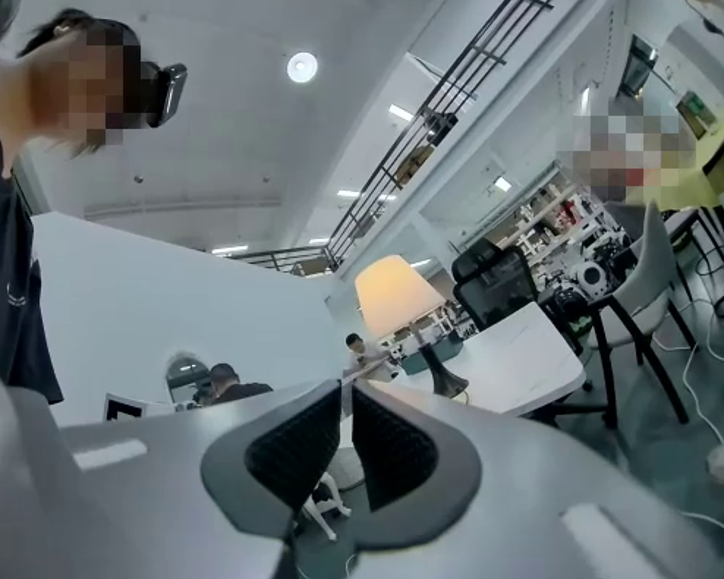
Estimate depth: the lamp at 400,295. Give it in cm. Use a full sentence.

The camera is separated from the lamp at 400,295 by 48cm.

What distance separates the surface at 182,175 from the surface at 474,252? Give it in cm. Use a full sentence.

The direct distance between the surface at 182,175 and the surface at 474,252 works out to 585cm.

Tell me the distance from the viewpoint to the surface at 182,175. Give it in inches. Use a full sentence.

The surface at 182,175 appears at a camera distance of 147in.

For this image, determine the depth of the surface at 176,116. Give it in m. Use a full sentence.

The surface at 176,116 sits 2.65m from the camera.

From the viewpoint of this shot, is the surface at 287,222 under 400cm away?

nope

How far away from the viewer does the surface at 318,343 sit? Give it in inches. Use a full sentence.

The estimated depth of the surface at 318,343 from the camera is 97in.

